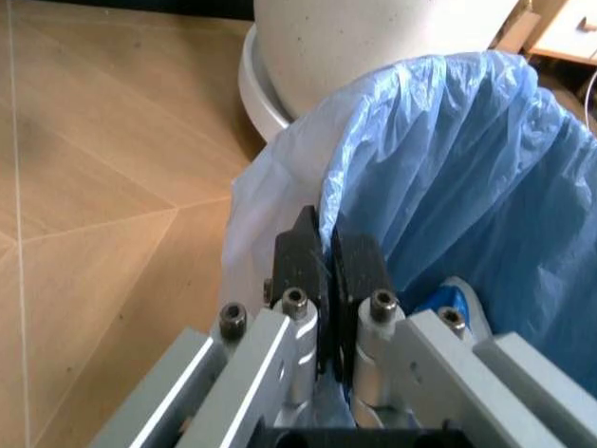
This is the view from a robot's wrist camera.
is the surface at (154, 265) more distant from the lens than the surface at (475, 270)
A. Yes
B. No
A.
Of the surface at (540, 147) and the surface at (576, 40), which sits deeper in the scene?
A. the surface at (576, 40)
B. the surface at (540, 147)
A.
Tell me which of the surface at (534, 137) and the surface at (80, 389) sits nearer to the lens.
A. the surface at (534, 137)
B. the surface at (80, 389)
A.
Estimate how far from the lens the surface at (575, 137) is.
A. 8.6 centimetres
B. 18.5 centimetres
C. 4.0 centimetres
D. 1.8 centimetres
B.
